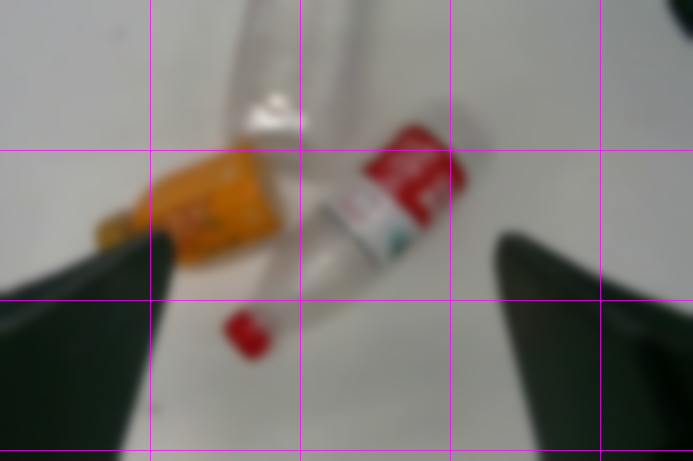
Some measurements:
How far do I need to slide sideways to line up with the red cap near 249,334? From here, 0.06 m left.
